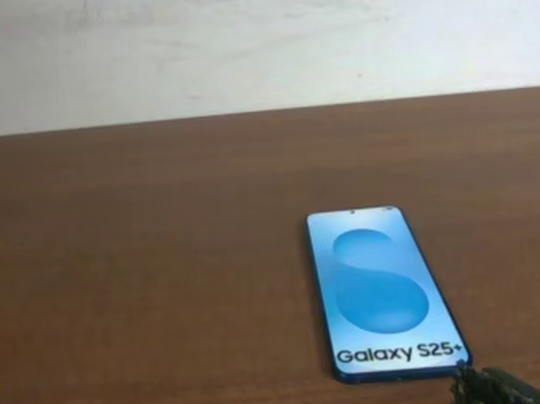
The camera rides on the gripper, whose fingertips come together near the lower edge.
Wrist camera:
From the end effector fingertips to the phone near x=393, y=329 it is 23.1 cm.
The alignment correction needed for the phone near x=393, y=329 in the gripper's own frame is 9.4 cm to the right and 12.5 cm down.
